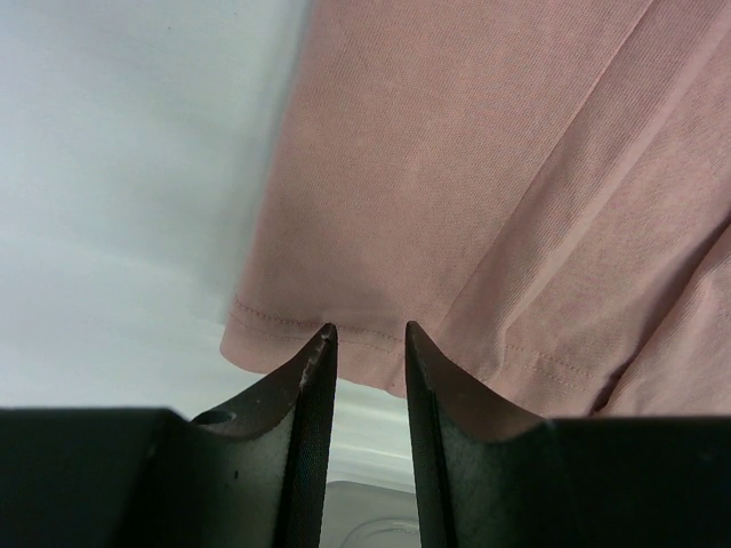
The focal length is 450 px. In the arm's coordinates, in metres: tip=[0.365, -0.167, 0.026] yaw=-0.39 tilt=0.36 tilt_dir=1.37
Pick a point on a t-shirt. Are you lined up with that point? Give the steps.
T-shirt: pixel (480, 171)
Spot straight below the gripper: (370, 304)
Offset right in the image ≈ 0.034 m
Offset up in the image ≈ 0.050 m
Image right, in the arm's axes = (cos(yaw), sin(yaw)) = (cos(-0.39), sin(-0.39)) = (0.925, -0.380)
Image up, in the arm's axes = (-sin(yaw), cos(yaw)) = (0.380, 0.925)
Move = offset right · image right + offset up · image up = 0.034 · (0.925, -0.380) + 0.050 · (0.380, 0.925) = (0.050, 0.033) m
Target = tip + move = (0.365, -0.167) + (0.050, 0.033) = (0.415, -0.134) m
Length of the move = √(0.050² + 0.033²) = 0.060 m
Lined up (within 0.02 m)? 0.060 ≥ 0.02, so no
